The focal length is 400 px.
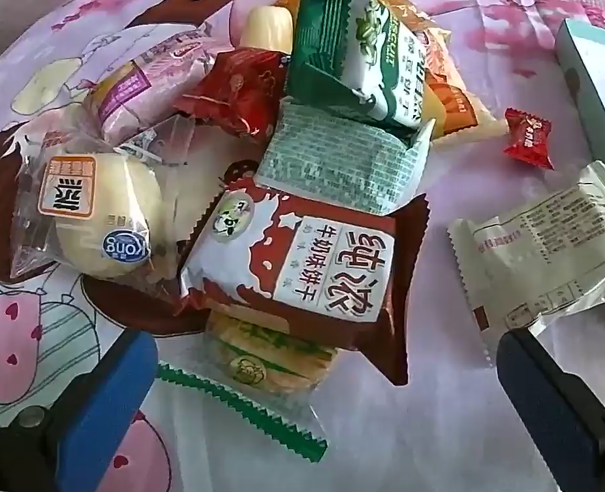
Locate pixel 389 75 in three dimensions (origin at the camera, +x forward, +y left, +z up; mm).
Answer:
(132, -31, 61)

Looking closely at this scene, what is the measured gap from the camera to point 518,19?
0.261 metres

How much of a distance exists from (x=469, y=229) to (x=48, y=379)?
19.7cm

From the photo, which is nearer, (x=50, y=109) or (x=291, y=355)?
(x=291, y=355)

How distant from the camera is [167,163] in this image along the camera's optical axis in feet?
0.679

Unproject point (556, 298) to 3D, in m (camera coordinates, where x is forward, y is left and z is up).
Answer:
(0.124, -0.092, -0.021)

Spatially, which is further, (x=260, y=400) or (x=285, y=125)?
(x=285, y=125)

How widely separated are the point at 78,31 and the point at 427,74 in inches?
12.47

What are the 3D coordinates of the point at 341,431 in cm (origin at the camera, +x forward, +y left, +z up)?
(13.4, -1.3, -6.7)

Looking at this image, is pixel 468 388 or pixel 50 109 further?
pixel 50 109

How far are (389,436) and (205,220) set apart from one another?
0.333ft

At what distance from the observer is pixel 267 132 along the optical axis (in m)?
0.167

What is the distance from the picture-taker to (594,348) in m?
0.134

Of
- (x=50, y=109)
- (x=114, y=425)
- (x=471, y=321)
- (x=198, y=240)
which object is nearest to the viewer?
(x=114, y=425)

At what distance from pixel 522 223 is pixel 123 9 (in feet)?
1.219

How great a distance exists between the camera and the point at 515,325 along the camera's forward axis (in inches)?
5.21

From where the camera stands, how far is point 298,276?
0.119 m

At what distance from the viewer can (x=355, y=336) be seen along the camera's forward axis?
0.370 feet

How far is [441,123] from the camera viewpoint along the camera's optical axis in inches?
6.62

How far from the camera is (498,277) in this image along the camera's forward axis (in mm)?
143

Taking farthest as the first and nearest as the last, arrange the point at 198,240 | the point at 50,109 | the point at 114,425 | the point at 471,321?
1. the point at 50,109
2. the point at 471,321
3. the point at 198,240
4. the point at 114,425

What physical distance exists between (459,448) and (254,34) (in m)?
0.237

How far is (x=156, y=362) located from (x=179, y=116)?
6.20 inches
